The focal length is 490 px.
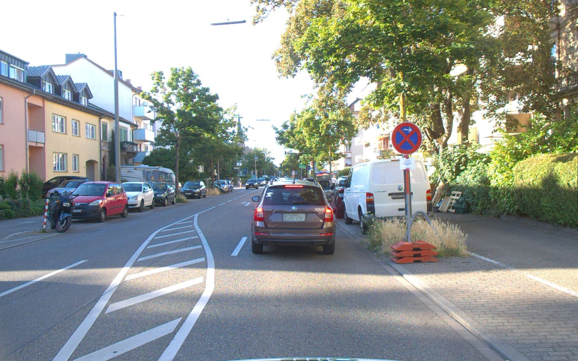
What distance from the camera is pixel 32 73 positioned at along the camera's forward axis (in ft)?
128

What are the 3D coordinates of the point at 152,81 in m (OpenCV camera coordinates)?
(-9.92, -6.43, 34.06)

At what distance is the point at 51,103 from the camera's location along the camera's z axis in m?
38.8

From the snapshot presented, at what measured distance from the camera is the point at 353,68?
11908mm

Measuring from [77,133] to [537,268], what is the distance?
4374 cm

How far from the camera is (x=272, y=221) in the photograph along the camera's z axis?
9234 mm

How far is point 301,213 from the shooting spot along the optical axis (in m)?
9.14

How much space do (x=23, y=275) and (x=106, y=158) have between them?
45.8 metres

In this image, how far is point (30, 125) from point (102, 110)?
15.8 m

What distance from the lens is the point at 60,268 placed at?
899cm

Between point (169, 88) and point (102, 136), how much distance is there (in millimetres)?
20652

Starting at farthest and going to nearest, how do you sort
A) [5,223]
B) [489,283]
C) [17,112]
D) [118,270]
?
[17,112] → [5,223] → [118,270] → [489,283]

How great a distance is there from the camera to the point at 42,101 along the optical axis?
37808mm

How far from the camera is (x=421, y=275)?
780cm

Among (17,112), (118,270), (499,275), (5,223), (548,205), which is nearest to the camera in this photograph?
(499,275)

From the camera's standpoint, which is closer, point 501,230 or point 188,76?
point 501,230

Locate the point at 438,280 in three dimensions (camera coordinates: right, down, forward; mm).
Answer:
(2193, 1491, 7354)

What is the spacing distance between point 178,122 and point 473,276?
32525 mm

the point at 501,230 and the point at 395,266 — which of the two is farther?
the point at 501,230

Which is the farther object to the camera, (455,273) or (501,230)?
(501,230)

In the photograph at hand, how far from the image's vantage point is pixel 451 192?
65.4 ft

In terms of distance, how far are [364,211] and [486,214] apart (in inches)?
224

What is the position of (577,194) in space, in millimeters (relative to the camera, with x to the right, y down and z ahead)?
(6453, 364, 11045)
